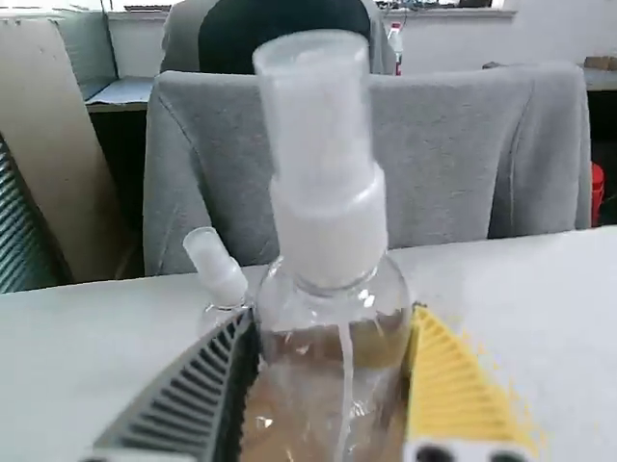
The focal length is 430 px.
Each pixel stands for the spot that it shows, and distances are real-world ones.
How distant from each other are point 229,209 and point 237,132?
0.097 m

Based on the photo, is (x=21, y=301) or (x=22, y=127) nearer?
(x=21, y=301)

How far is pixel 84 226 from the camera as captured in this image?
1363mm

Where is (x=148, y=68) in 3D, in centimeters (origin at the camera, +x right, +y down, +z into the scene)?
(-80.5, -81.3, 218.0)

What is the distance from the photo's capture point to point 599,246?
20.20 inches

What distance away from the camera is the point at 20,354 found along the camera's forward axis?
1.289 ft

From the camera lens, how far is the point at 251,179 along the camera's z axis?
49.0 centimetres

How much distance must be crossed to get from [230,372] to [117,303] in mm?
401

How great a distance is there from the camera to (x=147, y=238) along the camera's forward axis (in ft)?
1.672

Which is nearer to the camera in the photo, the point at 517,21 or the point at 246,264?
the point at 246,264

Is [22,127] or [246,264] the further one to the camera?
[22,127]

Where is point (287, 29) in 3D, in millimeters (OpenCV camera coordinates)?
(-43, -383, 827)

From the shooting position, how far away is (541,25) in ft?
8.204

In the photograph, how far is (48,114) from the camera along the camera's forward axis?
48.15 inches

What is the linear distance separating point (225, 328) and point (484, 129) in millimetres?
441

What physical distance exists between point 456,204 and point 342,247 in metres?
0.445

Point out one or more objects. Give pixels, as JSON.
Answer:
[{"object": "clear bottle", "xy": [333, 371]}]

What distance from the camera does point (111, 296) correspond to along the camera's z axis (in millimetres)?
464
